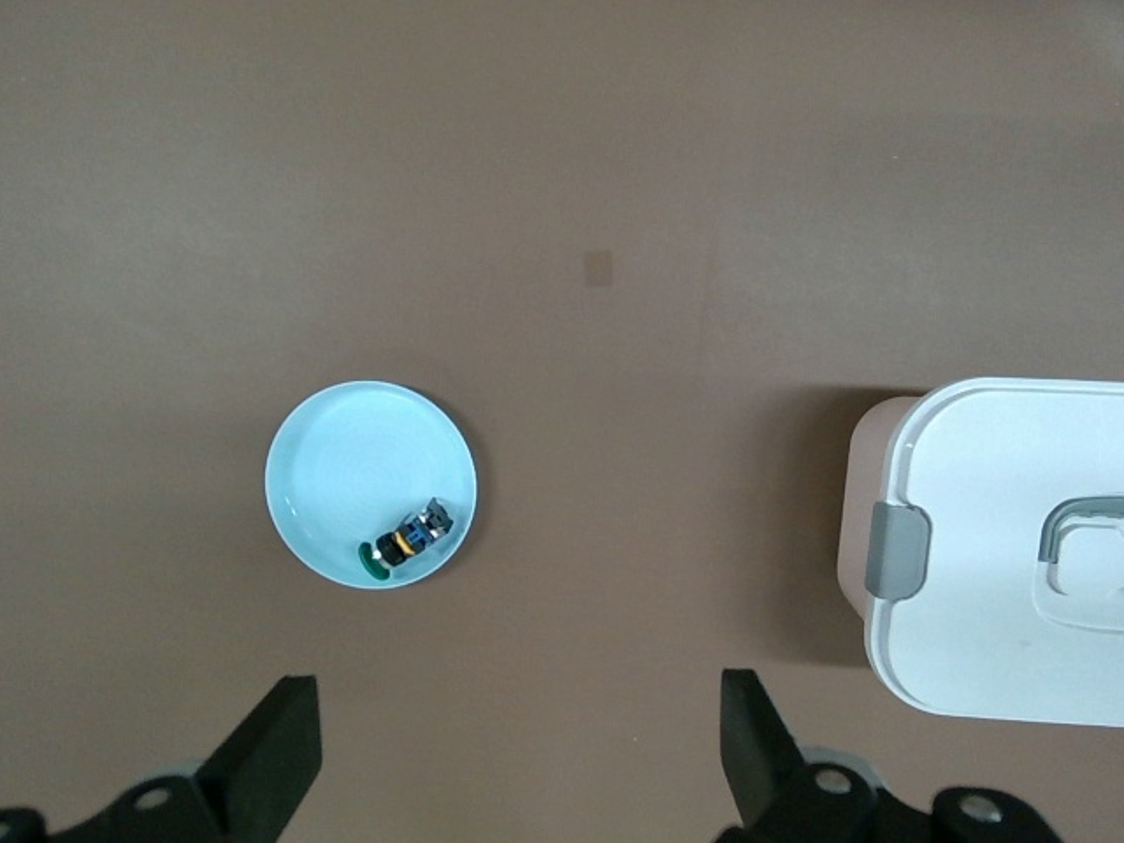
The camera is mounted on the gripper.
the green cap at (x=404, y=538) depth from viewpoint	57.6 centimeters.
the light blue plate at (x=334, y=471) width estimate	18.7 centimeters.
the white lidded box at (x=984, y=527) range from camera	45.1 centimeters.
